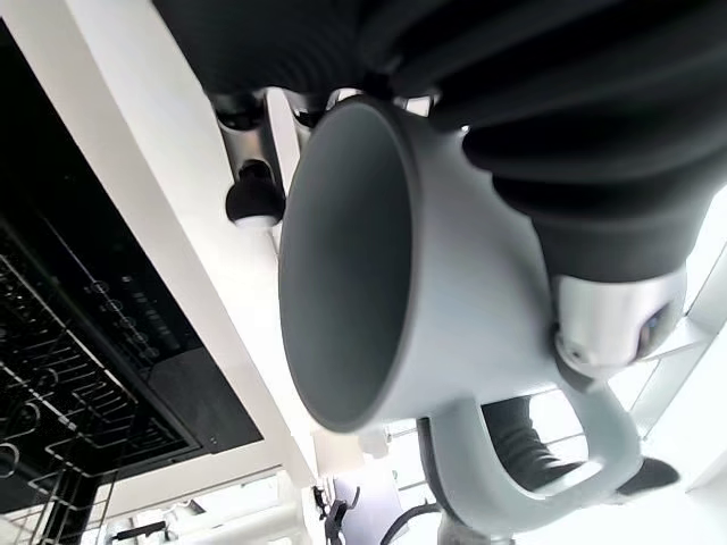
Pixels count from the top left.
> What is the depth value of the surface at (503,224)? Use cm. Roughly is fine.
Maybe 8 cm.
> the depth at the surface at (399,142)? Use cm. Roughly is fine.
The surface at (399,142) sits about 7 cm away.
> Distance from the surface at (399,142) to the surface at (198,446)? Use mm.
That's roughly 537 mm.
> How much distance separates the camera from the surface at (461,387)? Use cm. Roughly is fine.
Looks like 8 cm.
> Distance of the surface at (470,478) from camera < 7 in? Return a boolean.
True
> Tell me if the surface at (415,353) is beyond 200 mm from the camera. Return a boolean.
False
